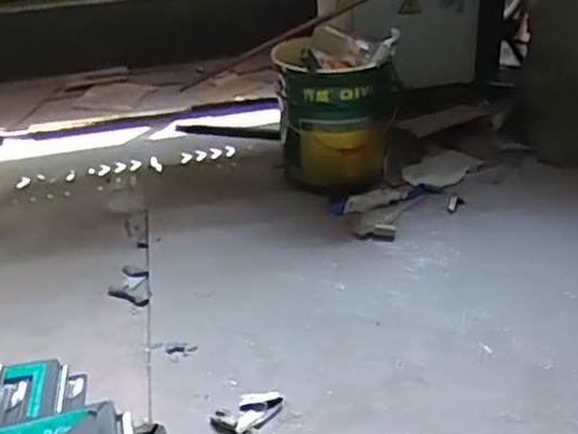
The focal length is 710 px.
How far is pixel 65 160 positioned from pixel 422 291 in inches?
47.01

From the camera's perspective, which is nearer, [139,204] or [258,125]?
[139,204]

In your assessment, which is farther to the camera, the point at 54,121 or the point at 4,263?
the point at 54,121

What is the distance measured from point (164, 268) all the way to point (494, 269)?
698 millimetres

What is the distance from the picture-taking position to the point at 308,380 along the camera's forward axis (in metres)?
1.244

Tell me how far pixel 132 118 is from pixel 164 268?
3.068 feet

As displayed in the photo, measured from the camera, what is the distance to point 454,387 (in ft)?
3.954

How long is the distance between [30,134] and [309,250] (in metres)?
1.260

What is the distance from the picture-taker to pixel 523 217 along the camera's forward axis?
5.360 feet

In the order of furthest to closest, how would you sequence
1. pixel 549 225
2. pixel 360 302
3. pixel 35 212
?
pixel 35 212
pixel 549 225
pixel 360 302

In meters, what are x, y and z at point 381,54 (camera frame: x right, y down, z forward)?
(0.198, -0.347, 1.518)

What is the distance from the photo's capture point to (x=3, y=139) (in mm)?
2312

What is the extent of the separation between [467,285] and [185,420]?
59.7 centimetres

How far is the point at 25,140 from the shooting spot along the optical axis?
2335mm

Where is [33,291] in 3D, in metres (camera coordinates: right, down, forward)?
(-0.530, 0.154, 1.491)

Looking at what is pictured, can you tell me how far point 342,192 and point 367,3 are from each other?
46.7 cm

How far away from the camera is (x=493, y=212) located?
1.663 m

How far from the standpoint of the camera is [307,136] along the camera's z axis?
1.678 meters

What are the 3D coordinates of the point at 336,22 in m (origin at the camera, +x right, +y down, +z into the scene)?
(0.115, -0.471, 1.727)

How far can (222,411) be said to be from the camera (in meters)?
1.184

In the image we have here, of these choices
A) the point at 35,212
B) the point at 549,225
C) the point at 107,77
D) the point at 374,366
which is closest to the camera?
the point at 374,366

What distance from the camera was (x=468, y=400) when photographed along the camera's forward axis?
46.44 inches

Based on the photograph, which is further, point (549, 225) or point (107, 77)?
point (107, 77)
